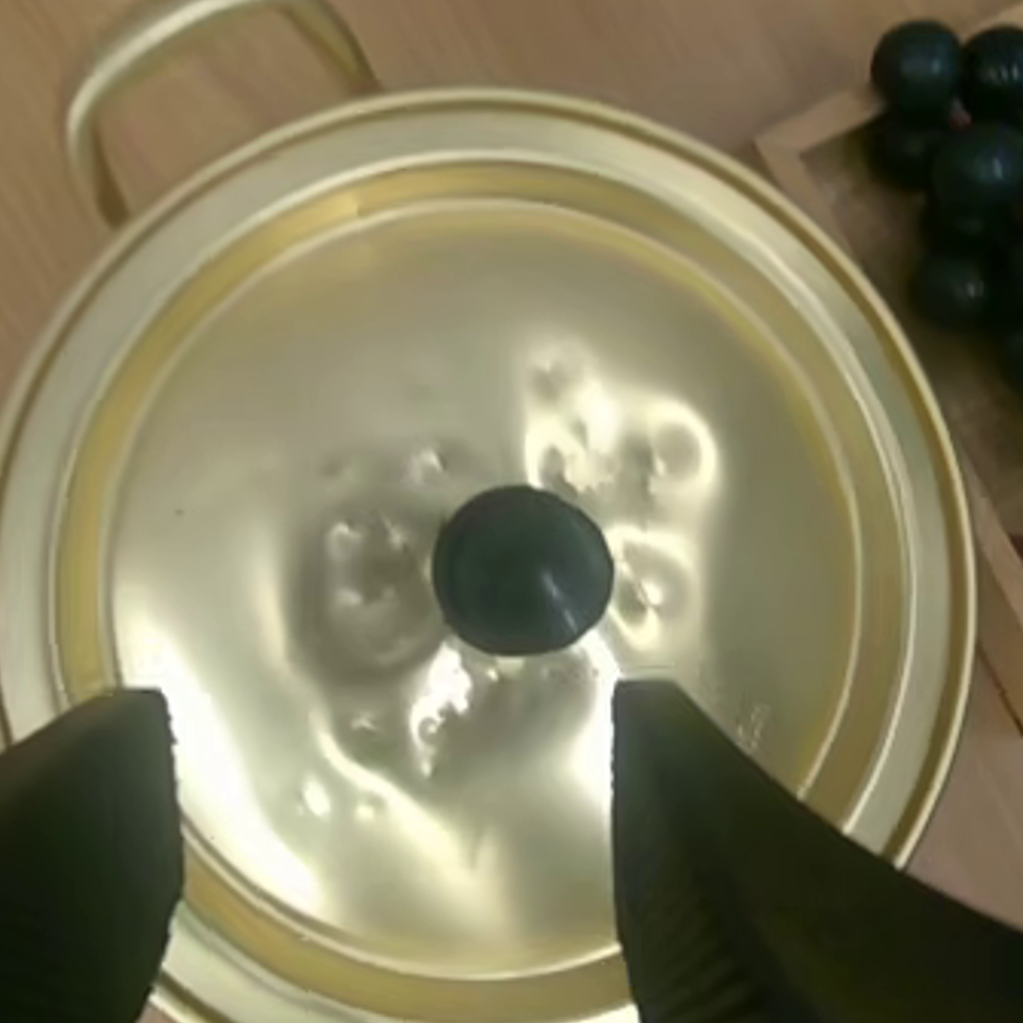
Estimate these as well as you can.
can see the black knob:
Y
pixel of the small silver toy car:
not in frame
